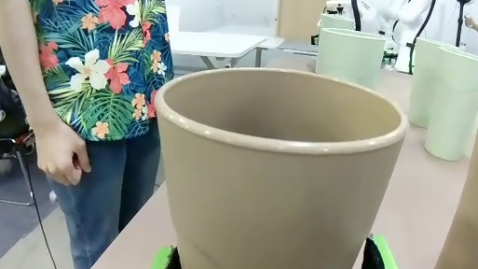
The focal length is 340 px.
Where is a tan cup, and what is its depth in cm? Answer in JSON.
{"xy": [280, 157], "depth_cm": 7.0}
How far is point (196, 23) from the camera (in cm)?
288.5
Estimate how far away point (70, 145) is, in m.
0.543
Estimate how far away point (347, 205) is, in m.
0.081
